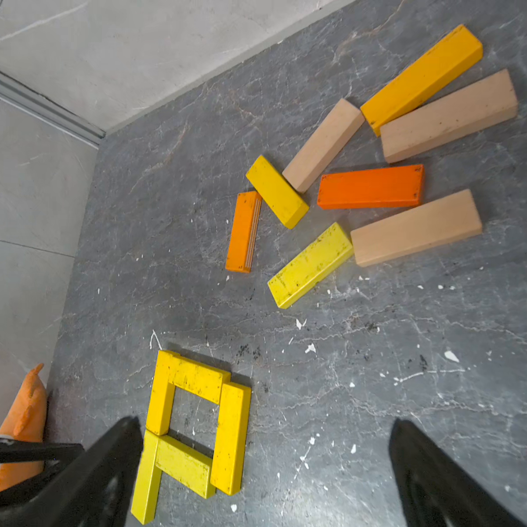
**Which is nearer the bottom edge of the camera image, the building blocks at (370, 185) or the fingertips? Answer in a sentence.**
The fingertips are nearer the bottom of the camera image than the building blocks at (370, 185).

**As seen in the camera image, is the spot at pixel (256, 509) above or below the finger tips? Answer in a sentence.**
The spot at pixel (256, 509) appears below the finger tips in the camera image.

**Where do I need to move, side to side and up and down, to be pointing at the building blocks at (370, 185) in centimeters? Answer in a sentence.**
In the plane normal to the approach direction, the tool must move to align with the building blocks at (370, 185) by 8.6 centimeters right and 3.0 centimeters up.

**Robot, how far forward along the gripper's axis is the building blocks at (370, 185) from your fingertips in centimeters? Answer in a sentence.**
Counting only the direction the gripper points, the building blocks at (370, 185) are ahead of the jaw tips by 19.7 centimeters.

